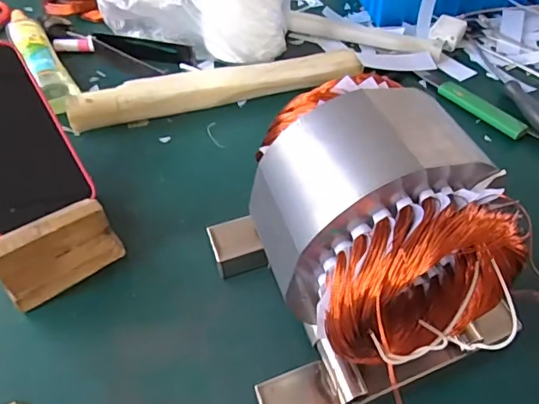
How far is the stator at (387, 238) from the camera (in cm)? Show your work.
Edge pixels: (383, 77), (383, 362)
Physical size ≈ 18.4 cm
Size in pixels = 362 - 77 = 285 px
Focal length ≈ 490 px
Depth = focal length · physical size / size in pixels = 490 · 18.4 / 285 = 31.6 cm
